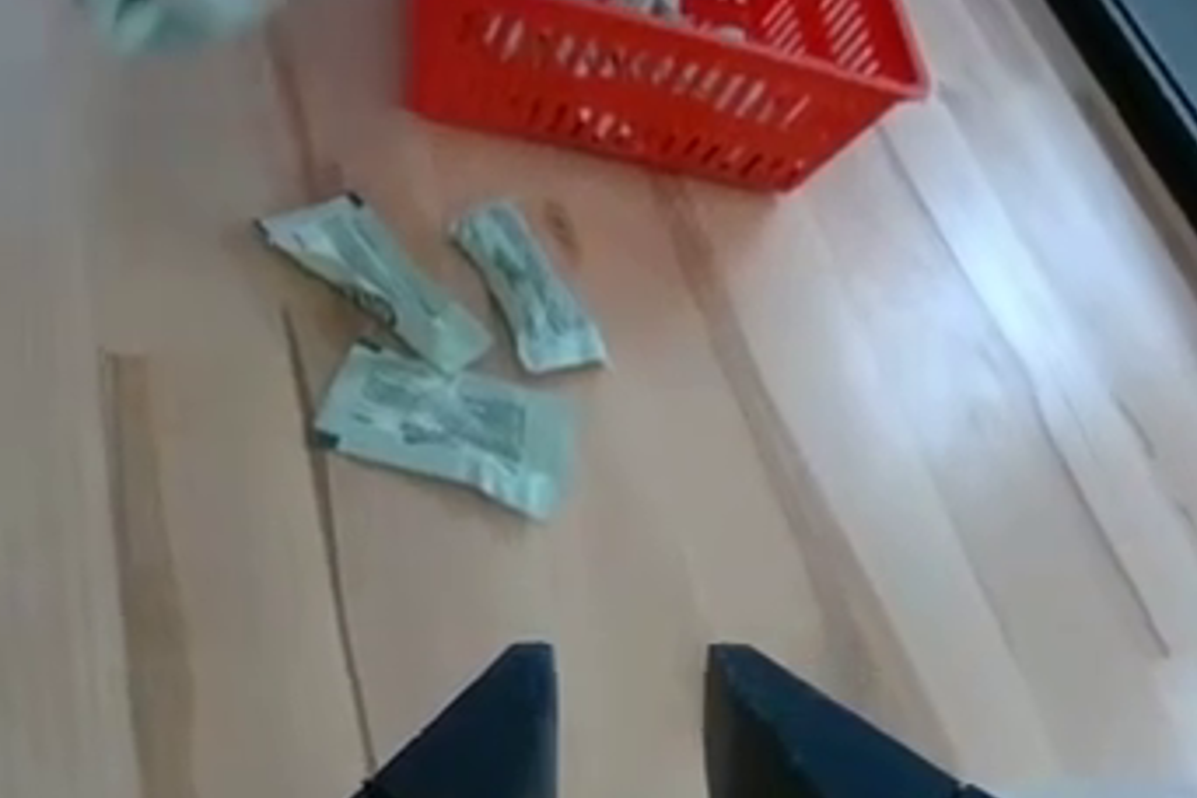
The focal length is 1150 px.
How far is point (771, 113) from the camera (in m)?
0.324
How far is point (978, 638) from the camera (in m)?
0.299
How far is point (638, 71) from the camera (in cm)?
30.9
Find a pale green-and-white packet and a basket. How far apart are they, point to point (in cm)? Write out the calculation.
Pale green-and-white packet: pixel (330, 236), depth ≈ 29.0 cm
Basket: pixel (540, 64), depth ≈ 30.7 cm
Difference across the image ≈ 7.3 cm
Depth difference = 30.7 − 29.0 = 1.7 cm
Straight-line distance = √(difference across the image² + depth difference²) = √(7.3² + 1.7²) = 7.5 cm
